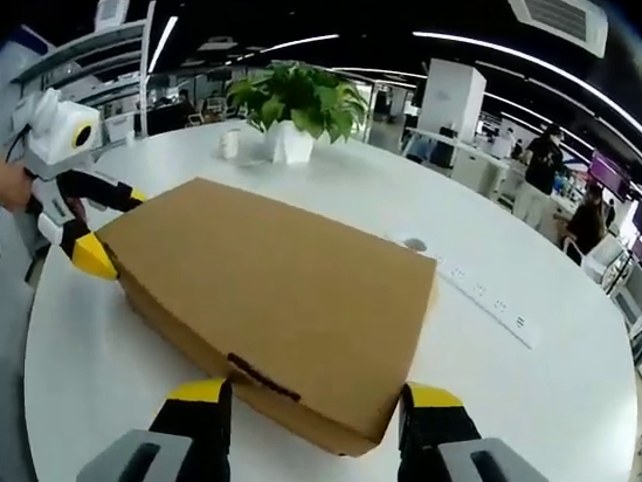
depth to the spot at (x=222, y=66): 506.7 cm
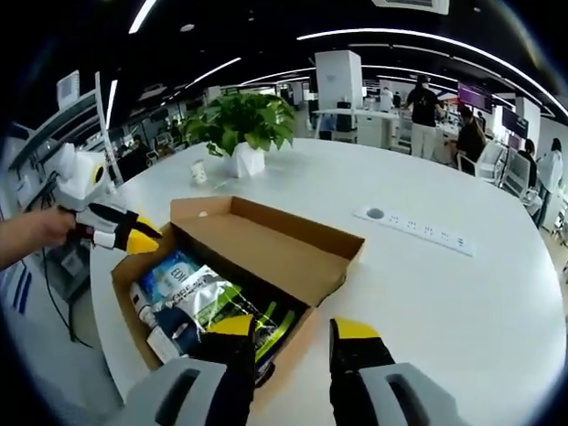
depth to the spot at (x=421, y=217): 36.8 cm
